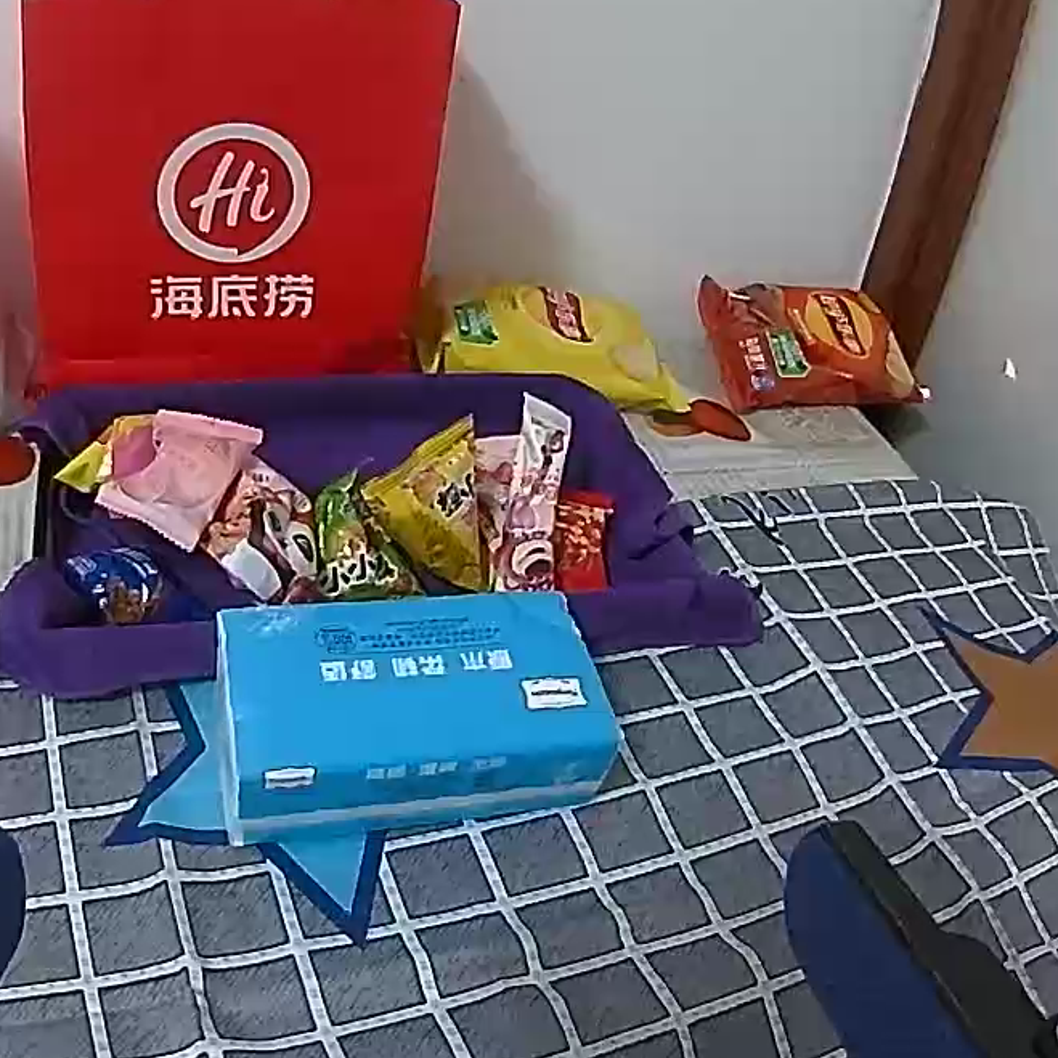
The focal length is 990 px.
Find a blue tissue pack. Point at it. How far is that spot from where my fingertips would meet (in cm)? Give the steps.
Where the fingertips would meet: pixel (401, 811), depth ≈ 13.1 cm
Blue tissue pack: pixel (416, 710), depth ≈ 37.8 cm
Ahead = object depth − fingertip depth = 37.8 − 13.1 = 24.7 cm
Right of the fingertips ≈ 0.5 cm
Down from the fingertips ≈ 2.5 cm
Total distance = √(ahead² + right² + down²) = √(24.7² + 0.5² + 2.5²) = 24.8 cm
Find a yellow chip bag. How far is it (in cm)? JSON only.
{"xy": [553, 341], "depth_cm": 64.9}
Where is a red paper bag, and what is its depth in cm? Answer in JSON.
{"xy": [240, 164], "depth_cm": 49.8}
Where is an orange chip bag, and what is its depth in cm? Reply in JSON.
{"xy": [801, 344], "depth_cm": 70.9}
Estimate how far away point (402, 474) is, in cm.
46.1
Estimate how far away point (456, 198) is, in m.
0.67
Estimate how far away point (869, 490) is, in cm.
62.3
